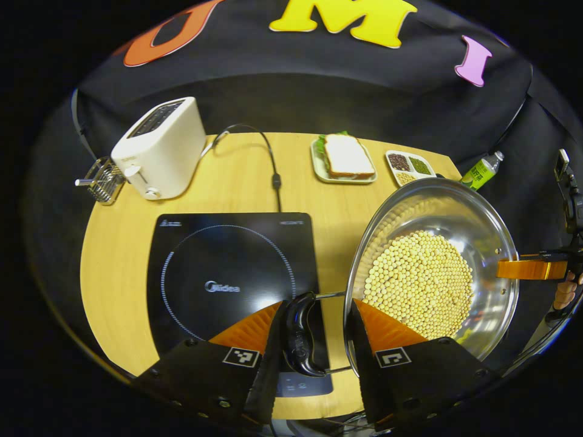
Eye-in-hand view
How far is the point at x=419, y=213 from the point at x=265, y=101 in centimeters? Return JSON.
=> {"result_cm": 53.1}
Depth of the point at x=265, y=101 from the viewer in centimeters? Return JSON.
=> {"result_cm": 47.1}
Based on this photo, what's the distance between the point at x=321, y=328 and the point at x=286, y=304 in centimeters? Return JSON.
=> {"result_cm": 14.4}
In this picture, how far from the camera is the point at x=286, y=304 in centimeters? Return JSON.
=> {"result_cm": 13.7}
